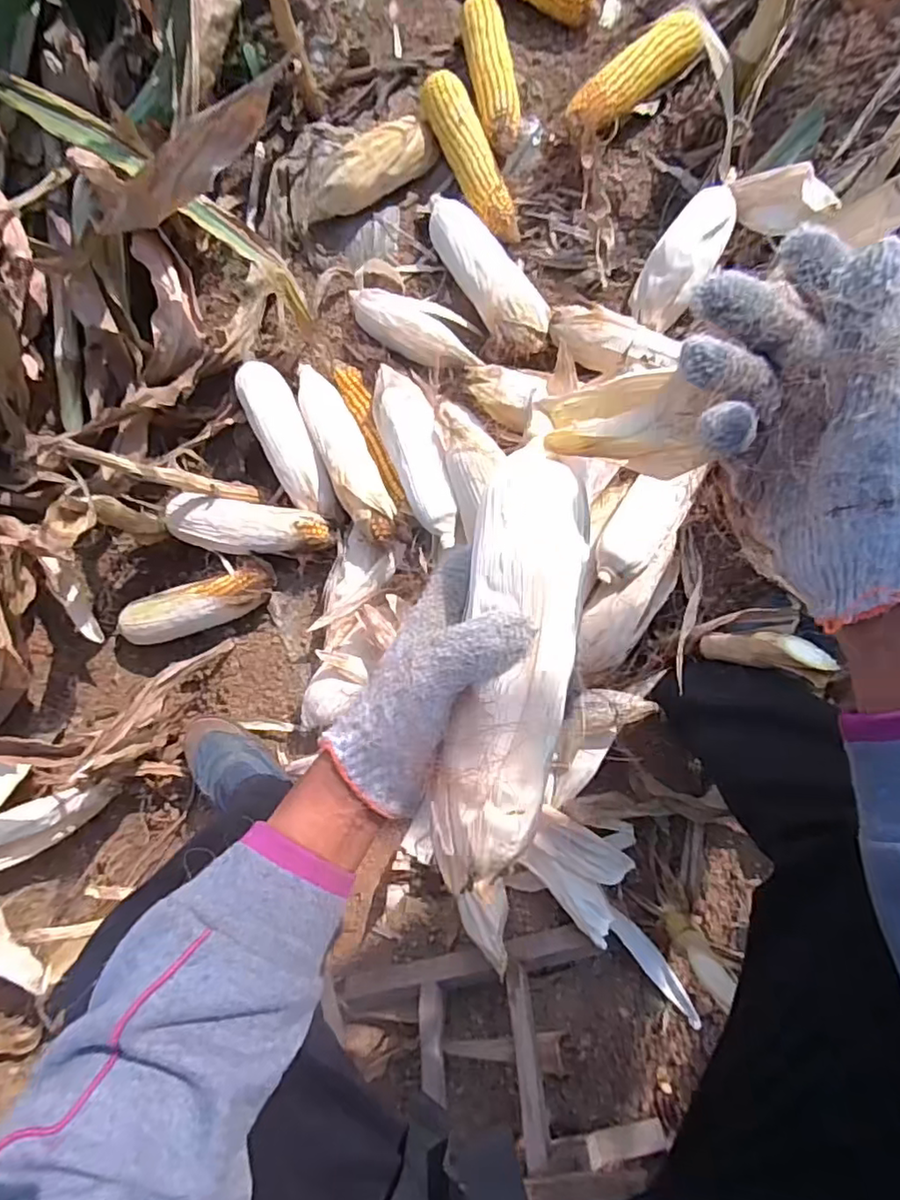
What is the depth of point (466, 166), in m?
0.745
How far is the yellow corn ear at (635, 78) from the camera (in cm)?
76.4
